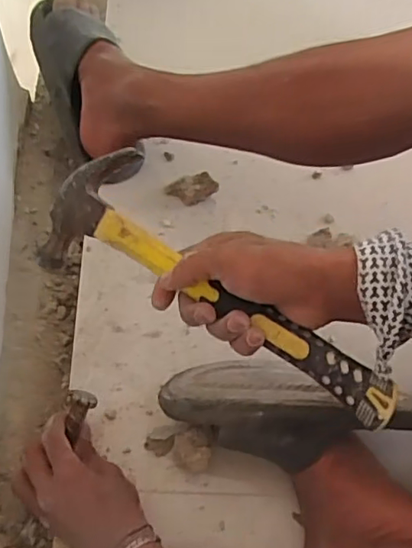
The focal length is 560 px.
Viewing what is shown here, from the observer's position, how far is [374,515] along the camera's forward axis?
478mm

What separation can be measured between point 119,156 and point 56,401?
0.31 m

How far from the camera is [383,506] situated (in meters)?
0.48

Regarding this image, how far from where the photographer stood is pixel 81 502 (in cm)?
44.9

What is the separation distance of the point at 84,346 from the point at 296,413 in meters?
0.24

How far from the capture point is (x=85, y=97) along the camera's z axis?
701mm

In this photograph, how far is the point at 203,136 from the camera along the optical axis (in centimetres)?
65.1

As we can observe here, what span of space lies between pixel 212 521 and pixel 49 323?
30.9 centimetres

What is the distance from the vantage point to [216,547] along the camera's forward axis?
0.52m

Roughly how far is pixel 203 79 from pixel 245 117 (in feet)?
0.24

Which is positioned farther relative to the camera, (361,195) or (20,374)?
(361,195)

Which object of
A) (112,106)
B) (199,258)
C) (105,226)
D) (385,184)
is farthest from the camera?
(385,184)

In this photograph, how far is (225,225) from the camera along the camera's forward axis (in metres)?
0.73

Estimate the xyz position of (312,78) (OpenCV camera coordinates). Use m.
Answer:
(0.098, -0.182, 0.546)

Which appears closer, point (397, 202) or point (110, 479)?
point (110, 479)

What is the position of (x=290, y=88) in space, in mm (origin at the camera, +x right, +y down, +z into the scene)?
(80, -178, 563)

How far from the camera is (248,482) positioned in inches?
21.55

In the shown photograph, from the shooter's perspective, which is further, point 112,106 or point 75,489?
point 112,106

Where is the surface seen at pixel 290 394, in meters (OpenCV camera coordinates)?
(0.075, 0.108, 0.496)

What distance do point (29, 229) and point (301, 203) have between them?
36.4 cm

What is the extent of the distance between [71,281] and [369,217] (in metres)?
0.41

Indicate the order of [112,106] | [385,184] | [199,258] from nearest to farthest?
[199,258], [112,106], [385,184]

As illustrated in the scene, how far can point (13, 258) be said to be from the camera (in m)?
0.70
